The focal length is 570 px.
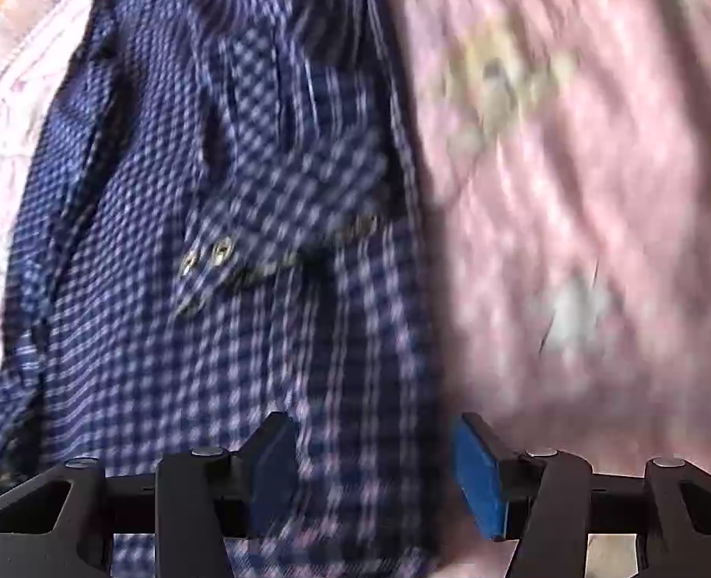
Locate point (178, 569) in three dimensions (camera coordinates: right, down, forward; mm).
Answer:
(-21, 33, 60)

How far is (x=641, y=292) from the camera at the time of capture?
5.74 inches

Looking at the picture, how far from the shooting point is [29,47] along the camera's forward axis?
69.2cm

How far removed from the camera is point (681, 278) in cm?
13.9

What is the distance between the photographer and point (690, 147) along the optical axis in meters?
0.15

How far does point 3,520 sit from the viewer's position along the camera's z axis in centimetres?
6.6

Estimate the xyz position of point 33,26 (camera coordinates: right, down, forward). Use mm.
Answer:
(-463, -374, 670)

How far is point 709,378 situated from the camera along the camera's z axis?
0.418ft

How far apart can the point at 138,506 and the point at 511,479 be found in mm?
63

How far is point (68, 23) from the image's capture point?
67.2cm

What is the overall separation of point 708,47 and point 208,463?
0.19 meters

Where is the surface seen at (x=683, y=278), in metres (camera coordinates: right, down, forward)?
(0.089, -0.003, 0.139)

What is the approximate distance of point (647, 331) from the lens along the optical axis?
142 millimetres

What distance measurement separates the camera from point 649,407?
0.14 meters
